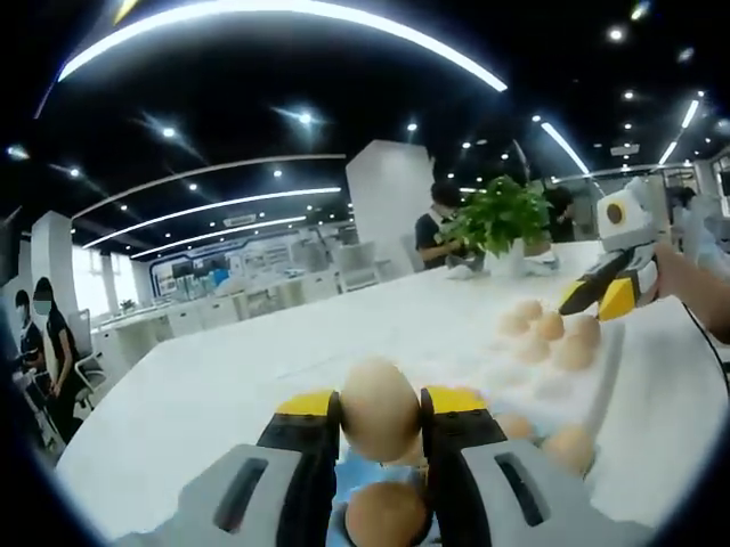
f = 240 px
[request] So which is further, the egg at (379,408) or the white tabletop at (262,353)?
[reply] The more distant is the white tabletop.
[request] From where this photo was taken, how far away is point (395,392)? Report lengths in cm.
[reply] About 9.6 centimeters.
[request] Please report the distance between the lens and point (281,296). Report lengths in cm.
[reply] Looks like 275.0 centimeters.
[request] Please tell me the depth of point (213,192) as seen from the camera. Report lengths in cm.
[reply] Roughly 368.2 centimeters from the viewpoint.
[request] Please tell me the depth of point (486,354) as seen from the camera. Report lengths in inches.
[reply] 9.6 inches from the camera.
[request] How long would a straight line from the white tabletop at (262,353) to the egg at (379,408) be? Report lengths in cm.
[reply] Best guess: 45.6 centimeters.
